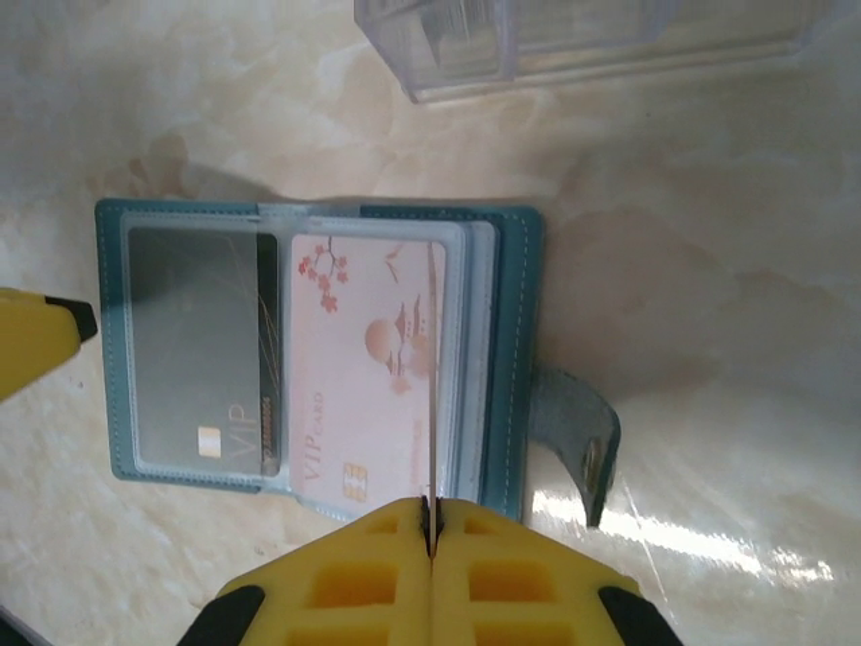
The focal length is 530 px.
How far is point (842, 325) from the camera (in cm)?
10.7
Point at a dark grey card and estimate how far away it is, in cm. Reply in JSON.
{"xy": [195, 337], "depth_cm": 18.4}
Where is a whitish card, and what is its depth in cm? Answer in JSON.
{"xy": [363, 364], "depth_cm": 15.8}
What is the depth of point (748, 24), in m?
0.109
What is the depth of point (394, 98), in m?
0.154
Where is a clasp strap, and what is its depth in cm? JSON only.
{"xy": [572, 431], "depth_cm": 13.6}
